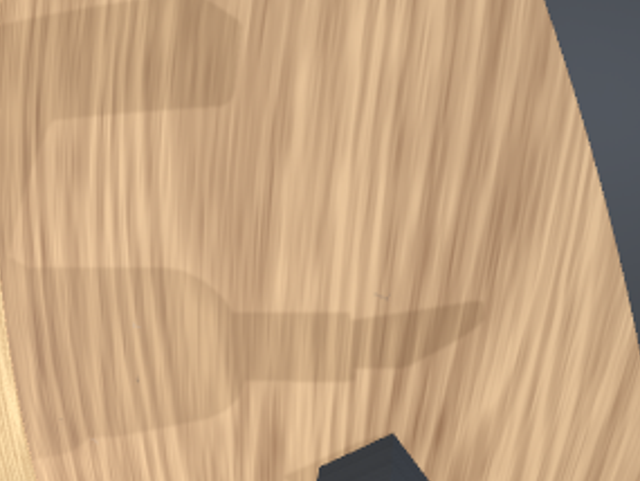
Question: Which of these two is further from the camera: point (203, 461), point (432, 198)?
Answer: point (203, 461)

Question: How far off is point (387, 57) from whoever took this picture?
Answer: 17.4cm

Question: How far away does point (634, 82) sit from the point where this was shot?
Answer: 16.3cm

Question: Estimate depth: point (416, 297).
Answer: 19.4cm

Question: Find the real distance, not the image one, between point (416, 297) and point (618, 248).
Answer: 7.1cm

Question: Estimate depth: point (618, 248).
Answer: 17.8cm

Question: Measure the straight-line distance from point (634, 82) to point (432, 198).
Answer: 7.7cm

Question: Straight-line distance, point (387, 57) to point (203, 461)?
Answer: 17.1cm

